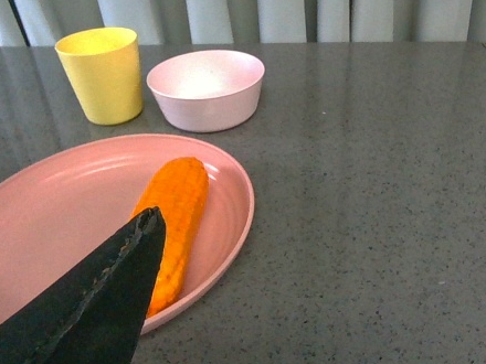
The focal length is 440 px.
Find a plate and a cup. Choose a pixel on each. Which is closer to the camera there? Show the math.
Plate: at (31, 228), depth ≈ 31.6 cm
Cup: at (99, 57), depth ≈ 40.4 cm
Compare the depths: 31.6 < 40.4
Closer: plate
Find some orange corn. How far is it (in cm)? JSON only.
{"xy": [178, 189], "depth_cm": 30.3}
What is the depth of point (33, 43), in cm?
65.4
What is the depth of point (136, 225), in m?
0.09
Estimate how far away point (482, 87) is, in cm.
52.4
